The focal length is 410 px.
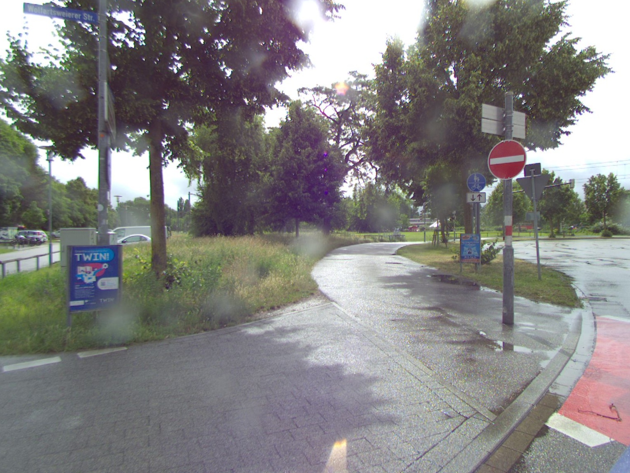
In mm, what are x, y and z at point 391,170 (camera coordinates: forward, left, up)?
(14282, -2712, 2214)

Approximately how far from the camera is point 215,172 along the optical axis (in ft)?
111

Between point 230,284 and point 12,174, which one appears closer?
point 230,284

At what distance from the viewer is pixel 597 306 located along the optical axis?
24.8ft

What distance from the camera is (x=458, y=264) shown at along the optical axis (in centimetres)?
1482

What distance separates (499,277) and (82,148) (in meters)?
10.7

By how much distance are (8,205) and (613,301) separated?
247 feet

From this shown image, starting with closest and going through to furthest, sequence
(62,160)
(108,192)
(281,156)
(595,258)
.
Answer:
(108,192)
(62,160)
(595,258)
(281,156)

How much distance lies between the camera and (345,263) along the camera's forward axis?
15.5 metres

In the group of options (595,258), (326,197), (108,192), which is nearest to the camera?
(108,192)

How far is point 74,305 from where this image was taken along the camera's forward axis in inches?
223

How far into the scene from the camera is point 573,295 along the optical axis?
8280 mm

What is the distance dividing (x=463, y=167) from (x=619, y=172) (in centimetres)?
5656

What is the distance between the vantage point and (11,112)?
8.62 meters

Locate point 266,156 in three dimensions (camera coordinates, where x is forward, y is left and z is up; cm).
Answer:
(2804, 329, 528)

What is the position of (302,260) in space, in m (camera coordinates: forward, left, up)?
(14.03, 0.44, -0.79)

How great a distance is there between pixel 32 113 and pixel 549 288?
11.5m

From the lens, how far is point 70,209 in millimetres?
76258

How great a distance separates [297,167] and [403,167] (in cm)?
1227

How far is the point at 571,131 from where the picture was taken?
13.3m

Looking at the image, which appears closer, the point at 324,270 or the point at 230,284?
the point at 230,284

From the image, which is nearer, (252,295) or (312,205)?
(252,295)

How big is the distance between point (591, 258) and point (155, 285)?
17605mm
